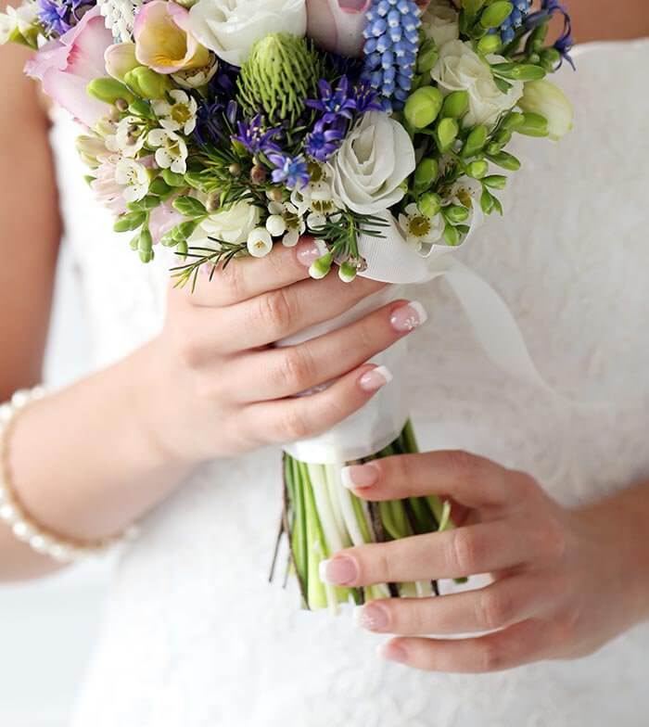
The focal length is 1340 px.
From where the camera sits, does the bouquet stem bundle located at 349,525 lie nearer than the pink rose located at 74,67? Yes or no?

No.

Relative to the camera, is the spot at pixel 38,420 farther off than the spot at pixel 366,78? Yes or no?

Yes.

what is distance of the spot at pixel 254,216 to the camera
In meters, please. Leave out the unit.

0.656

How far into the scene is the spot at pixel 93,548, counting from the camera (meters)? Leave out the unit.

0.942

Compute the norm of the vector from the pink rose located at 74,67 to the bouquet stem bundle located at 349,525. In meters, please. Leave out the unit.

0.309

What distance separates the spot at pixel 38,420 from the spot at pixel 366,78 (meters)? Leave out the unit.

0.390

